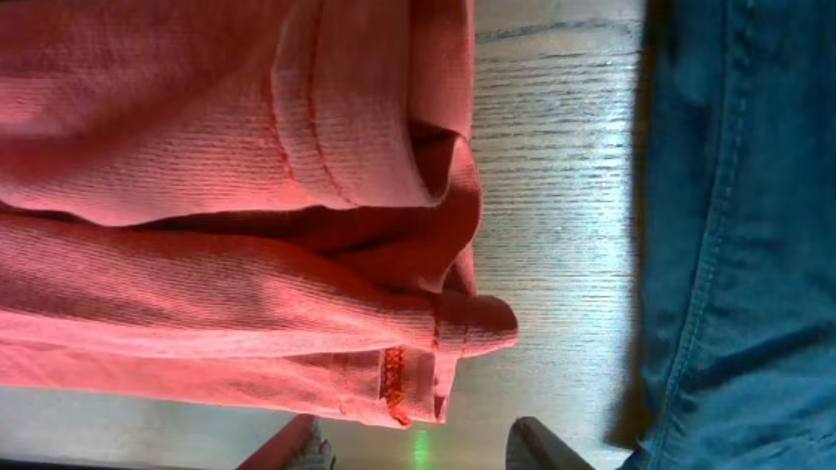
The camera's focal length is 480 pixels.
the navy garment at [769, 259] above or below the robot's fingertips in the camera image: above
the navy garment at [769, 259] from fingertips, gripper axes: right 2.6 inches, then up 1.4 inches, then forward 0.3 inches
